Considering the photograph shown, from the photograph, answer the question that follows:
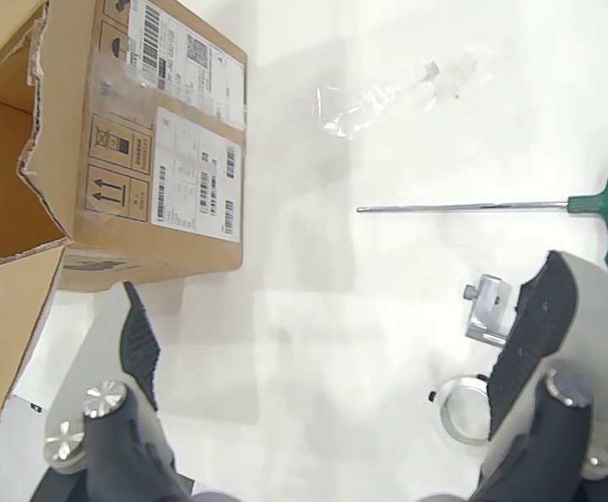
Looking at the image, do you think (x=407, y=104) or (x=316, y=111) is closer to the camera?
(x=407, y=104)

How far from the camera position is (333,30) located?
0.363 meters

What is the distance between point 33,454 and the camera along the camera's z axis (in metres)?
1.804

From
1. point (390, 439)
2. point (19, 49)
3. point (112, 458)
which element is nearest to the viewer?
point (112, 458)

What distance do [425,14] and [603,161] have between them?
18.3cm

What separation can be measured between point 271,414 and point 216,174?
0.735 feet

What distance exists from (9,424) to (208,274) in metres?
2.238

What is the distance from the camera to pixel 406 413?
278mm

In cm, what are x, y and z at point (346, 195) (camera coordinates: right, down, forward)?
(3.4, -4.8, 33.4)

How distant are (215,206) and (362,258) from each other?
0.483 feet

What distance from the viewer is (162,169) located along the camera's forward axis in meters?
0.333

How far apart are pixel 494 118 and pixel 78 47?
27.5 cm

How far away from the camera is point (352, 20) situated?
0.352 m

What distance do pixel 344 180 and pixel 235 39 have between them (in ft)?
0.770

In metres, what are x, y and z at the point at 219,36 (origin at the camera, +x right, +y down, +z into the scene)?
(-0.085, -0.212, 0.397)

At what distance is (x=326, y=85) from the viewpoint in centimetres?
36.2

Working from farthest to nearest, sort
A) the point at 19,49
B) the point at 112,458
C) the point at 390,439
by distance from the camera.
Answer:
1. the point at 19,49
2. the point at 390,439
3. the point at 112,458

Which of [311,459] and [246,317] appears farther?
[246,317]

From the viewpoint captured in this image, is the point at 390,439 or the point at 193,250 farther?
the point at 193,250

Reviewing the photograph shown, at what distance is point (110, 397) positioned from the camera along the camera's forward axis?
81 millimetres

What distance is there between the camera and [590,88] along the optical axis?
229mm

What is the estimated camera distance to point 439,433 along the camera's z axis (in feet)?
0.855

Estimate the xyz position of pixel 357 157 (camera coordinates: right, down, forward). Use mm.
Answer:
(43, -79, 332)
